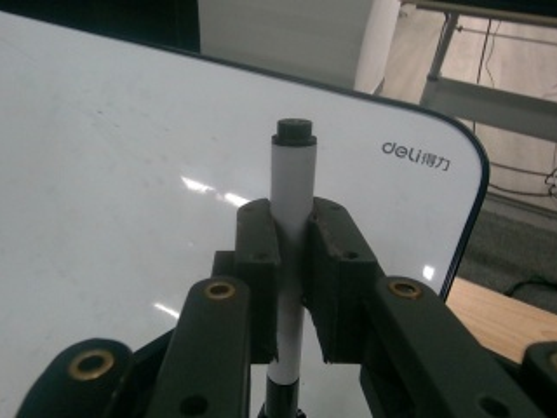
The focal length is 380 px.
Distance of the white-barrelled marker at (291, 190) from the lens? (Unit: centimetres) 9.3 centimetres
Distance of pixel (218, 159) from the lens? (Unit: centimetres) 19.4 centimetres
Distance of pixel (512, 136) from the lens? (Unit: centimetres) 191.0 centimetres
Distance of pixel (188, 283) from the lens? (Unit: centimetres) 18.5 centimetres
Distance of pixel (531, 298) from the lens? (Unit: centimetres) 127.4 centimetres
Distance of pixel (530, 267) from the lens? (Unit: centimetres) 136.4 centimetres
